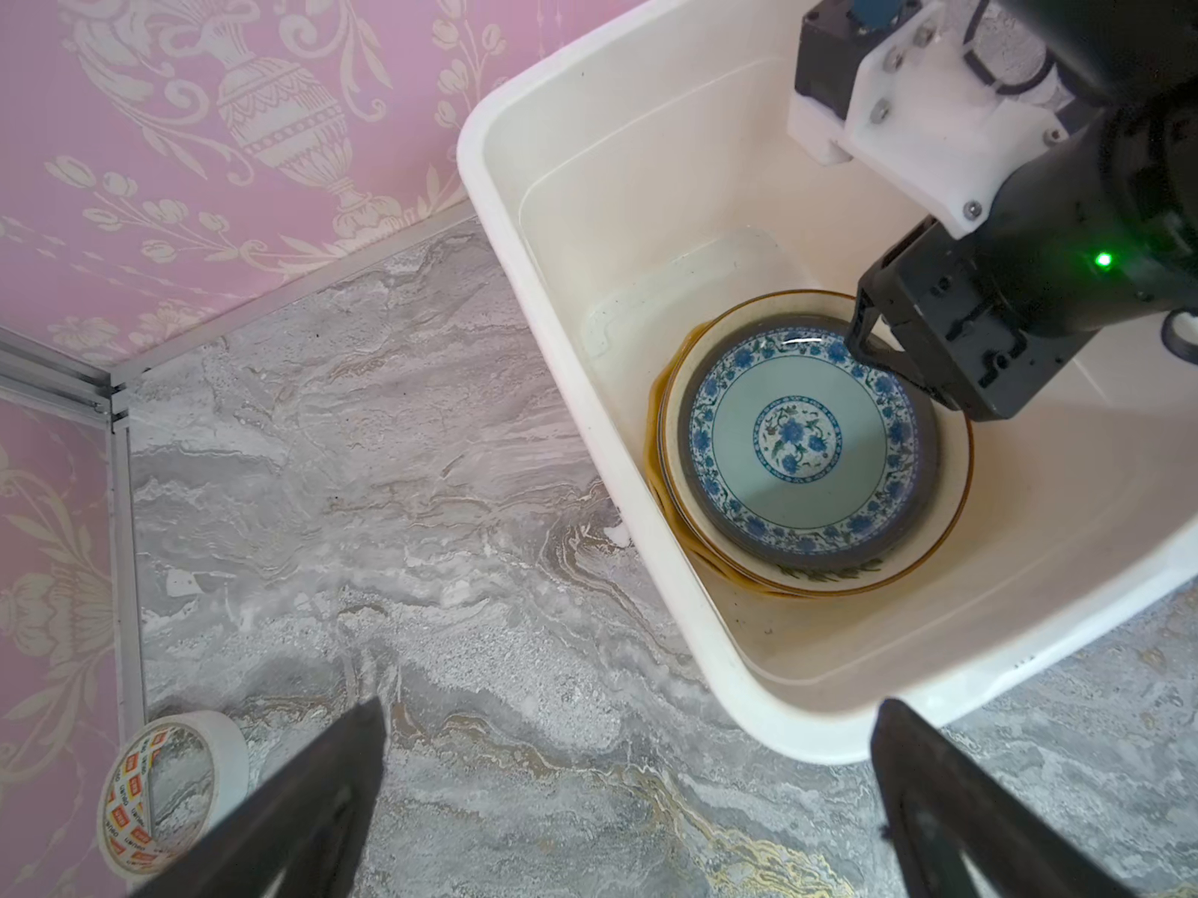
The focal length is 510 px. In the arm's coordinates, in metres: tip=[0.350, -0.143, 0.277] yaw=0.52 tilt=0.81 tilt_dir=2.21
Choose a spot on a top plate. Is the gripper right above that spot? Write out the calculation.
Top plate: pixel (800, 444)
Spot straight below the gripper: (670, 659)
Error right in the image ≈ 0.088 m
Error up in the image ≈ 0.121 m
Image right, in the arm's axes = (cos(yaw), sin(yaw)) = (cos(0.52), sin(0.52)) = (0.868, 0.497)
Image up, in the arm's axes = (-sin(yaw), cos(yaw)) = (-0.497, 0.868)
Move = error right × image right + error up × image up = 0.088 × (0.868, 0.497) + 0.121 × (-0.497, 0.868) = (0.016, 0.149) m
Target = tip + move = (0.350, -0.143) + (0.016, 0.149) = (0.366, 0.006) m
Length of the move = √(0.016² + 0.149²) = 0.150 m
Lined up (within 0.02 m)? 0.150 ≥ 0.02, so no
